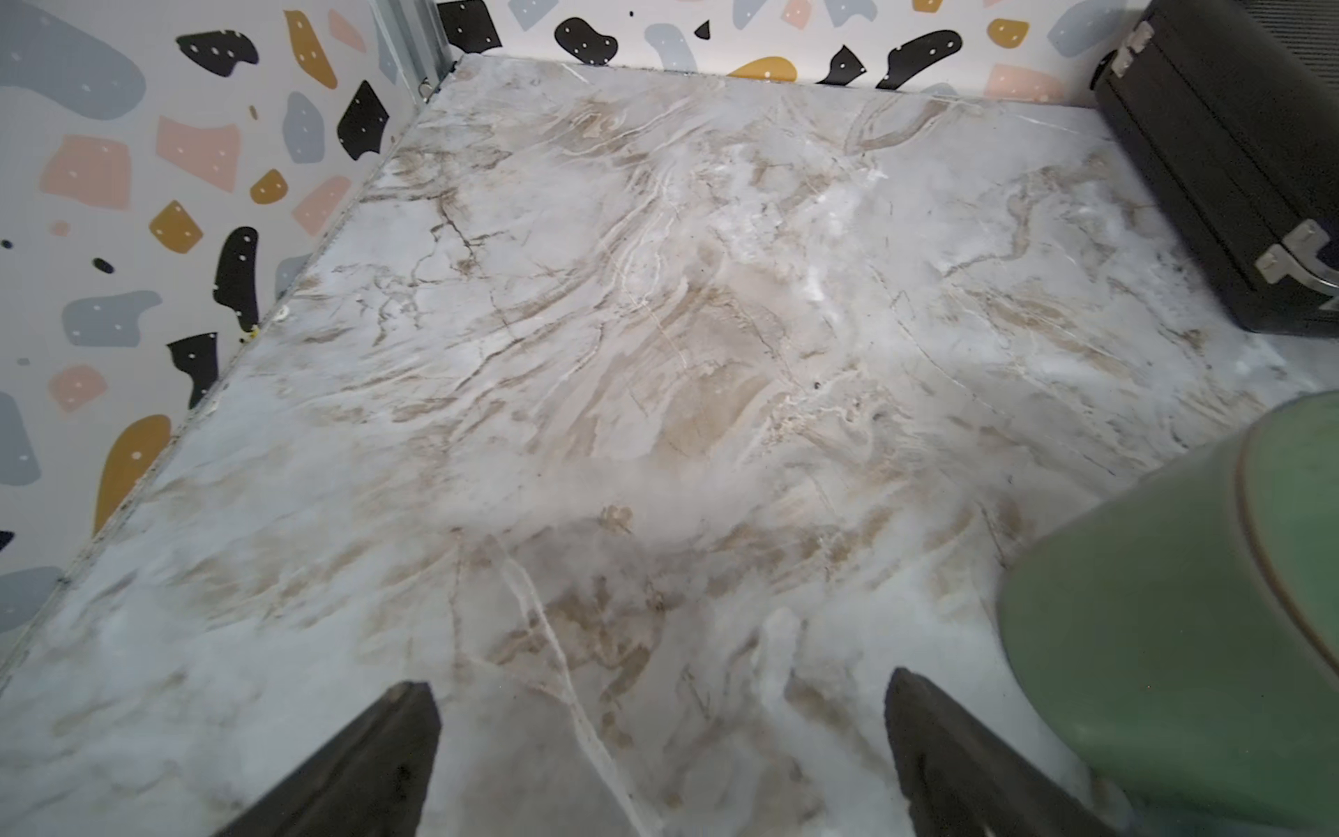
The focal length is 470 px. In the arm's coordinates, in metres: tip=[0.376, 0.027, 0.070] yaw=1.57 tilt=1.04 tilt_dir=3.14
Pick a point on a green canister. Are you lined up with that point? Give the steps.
Green canister: at (1169, 612)
Going straight down, the gripper lands at: (664, 720)
Error right in the image: about 0.112 m
Error up in the image: about 0.016 m
Image right, in the arm's axes = (cos(yaw), sin(yaw)) = (cos(1.57), sin(1.57)) = (0.001, 1.000)
Image up, in the arm's axes = (-sin(yaw), cos(yaw)) = (-1.000, 0.001)
Move = error right * image right + error up * image up = 0.112 * (0.001, 1.000) + 0.016 * (-1.000, 0.001) = (-0.016, 0.112) m
New position = tip + move = (0.376, 0.027) + (-0.016, 0.112) = (0.360, 0.139) m
Length of the move = sqrt((-0.016)^2 + 0.112^2) = 0.113 m
Lined up (within 0.02 m)? 0.113 >= 0.02, so no
